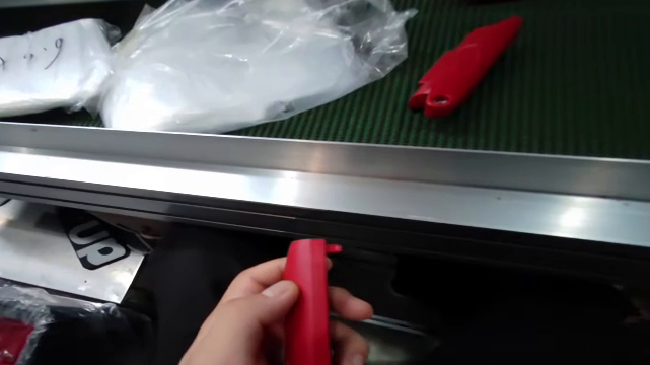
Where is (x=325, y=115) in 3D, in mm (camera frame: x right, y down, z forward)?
(-2, -70, 301)

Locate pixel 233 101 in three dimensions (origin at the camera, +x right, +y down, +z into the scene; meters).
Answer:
(-0.077, -0.088, 0.289)

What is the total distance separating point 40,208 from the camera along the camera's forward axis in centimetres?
47.5

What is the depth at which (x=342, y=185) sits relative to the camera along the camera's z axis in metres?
0.240

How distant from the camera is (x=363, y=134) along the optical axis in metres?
0.287

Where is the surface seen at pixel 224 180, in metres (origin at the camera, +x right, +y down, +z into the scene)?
(-0.077, -0.004, 0.248)

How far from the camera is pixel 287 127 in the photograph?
0.959ft

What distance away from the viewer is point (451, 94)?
27.4cm

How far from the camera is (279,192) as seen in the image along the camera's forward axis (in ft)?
0.780

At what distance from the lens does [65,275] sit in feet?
1.321

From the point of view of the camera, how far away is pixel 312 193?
0.778 ft

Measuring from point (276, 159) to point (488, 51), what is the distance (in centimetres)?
18.0

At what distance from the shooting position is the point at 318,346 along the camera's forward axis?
4.72 inches
